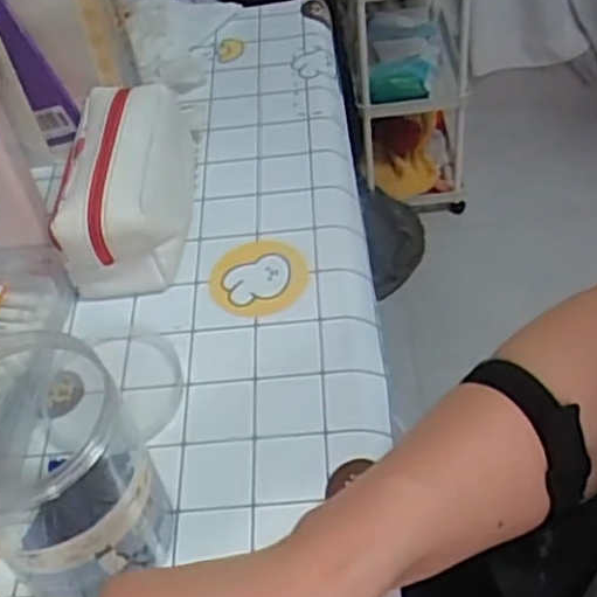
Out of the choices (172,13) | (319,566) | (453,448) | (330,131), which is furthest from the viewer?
(172,13)

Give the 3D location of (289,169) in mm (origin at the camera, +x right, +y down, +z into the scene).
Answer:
(-9, -120, 744)

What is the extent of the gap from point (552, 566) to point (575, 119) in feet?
5.69

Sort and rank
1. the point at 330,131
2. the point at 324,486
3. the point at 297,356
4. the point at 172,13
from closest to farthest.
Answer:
the point at 324,486 → the point at 297,356 → the point at 330,131 → the point at 172,13

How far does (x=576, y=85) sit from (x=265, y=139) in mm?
1415

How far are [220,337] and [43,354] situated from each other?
13.0cm

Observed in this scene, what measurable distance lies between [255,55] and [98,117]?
26.2 centimetres

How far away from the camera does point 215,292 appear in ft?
2.14

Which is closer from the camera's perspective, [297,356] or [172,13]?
[297,356]

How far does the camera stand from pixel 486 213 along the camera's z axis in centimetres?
193.9

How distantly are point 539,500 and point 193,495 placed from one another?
0.23 meters

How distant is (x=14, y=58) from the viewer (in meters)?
0.69

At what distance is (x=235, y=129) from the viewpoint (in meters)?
0.80

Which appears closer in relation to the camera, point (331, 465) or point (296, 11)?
point (331, 465)

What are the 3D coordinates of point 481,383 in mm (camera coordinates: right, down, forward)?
(98, 45, 430)

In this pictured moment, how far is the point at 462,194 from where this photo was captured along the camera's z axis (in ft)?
5.79

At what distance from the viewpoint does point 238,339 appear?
0.62m

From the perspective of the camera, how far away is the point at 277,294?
64.6 centimetres

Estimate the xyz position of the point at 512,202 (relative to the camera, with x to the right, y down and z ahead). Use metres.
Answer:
(0.523, -0.234, 1.950)

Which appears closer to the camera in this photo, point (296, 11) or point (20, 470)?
point (20, 470)

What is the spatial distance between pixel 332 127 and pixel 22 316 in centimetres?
35.1

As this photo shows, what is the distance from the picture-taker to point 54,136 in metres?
0.76

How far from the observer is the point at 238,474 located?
0.54 m
